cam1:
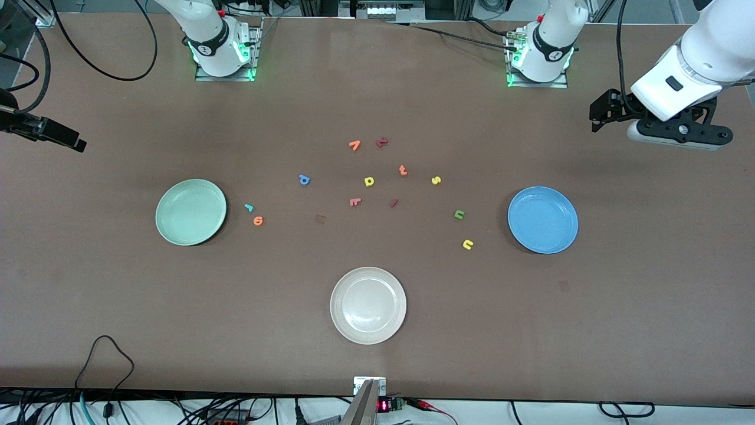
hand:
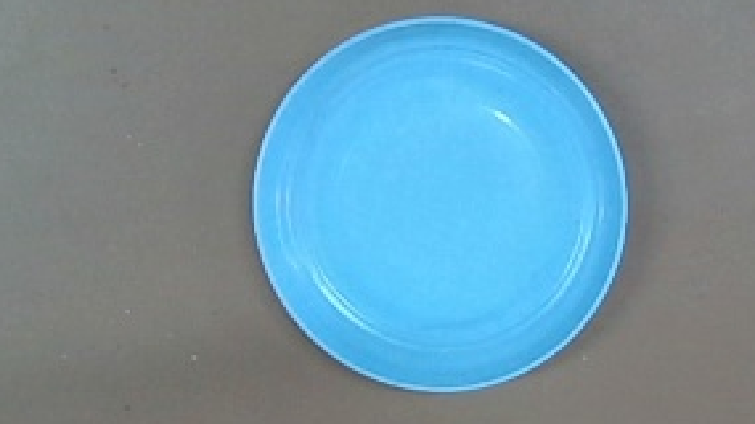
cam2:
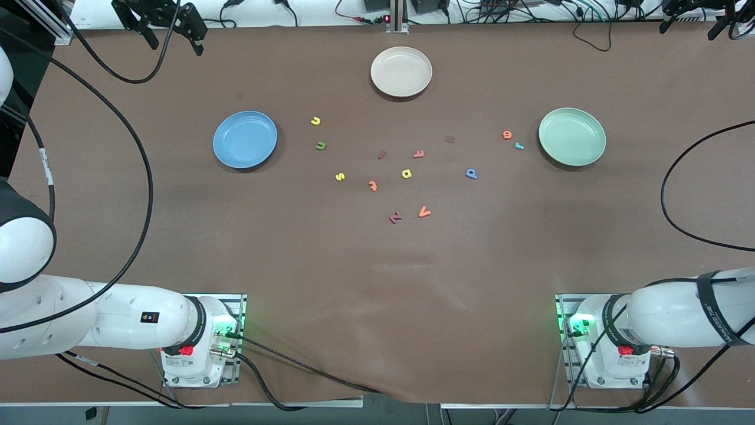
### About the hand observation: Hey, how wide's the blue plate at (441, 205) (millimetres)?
198 millimeters.

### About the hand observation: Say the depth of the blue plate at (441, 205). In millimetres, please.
560 millimeters.

